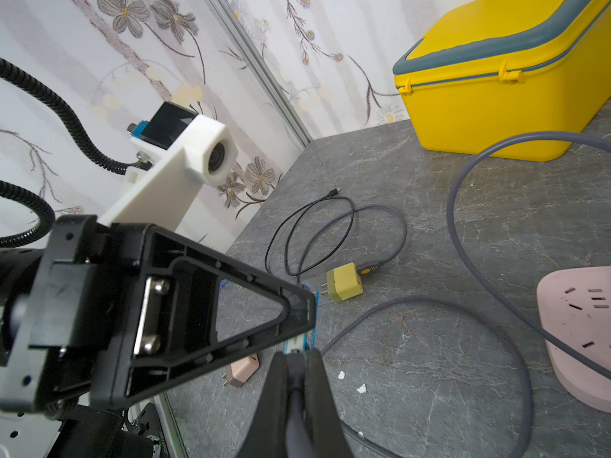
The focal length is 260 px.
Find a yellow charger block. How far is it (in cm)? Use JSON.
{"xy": [342, 279], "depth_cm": 37.0}
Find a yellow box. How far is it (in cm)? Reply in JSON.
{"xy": [513, 67], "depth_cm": 27.5}
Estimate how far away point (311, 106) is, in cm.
77.0
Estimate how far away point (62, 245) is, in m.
0.104
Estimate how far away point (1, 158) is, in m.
0.482
